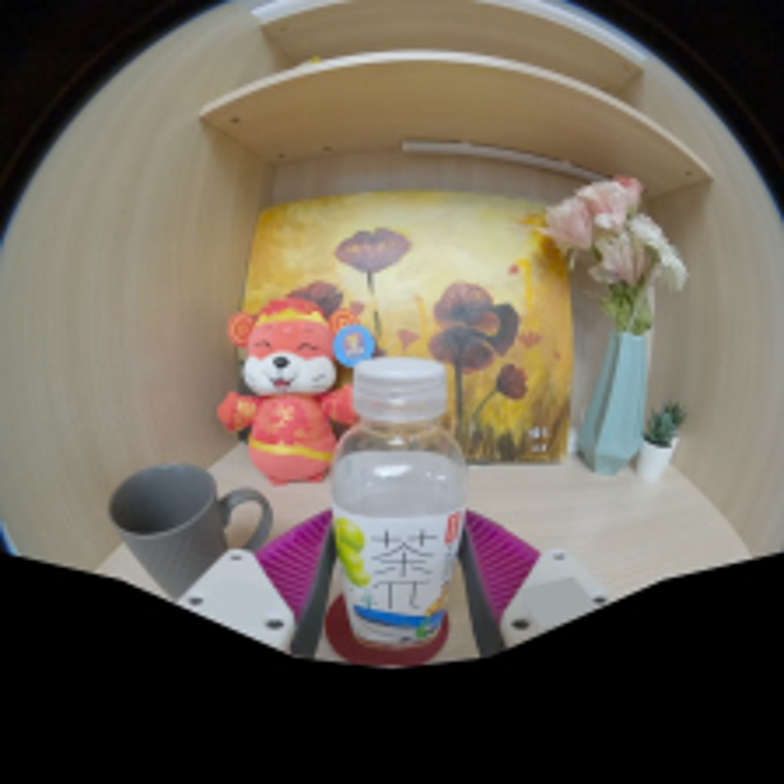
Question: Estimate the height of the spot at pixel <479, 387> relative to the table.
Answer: ~0.112 meters

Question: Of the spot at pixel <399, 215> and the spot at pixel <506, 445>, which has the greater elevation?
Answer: The spot at pixel <399, 215>

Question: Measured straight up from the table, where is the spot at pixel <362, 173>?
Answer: ~0.456 meters

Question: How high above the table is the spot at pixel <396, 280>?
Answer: ~0.251 meters

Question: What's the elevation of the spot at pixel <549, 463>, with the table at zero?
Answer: ~0.000 meters

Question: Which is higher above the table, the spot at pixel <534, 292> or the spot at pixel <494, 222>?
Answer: The spot at pixel <494, 222>

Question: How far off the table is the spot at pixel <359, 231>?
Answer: ~0.329 meters

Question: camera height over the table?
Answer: ~0.208 meters

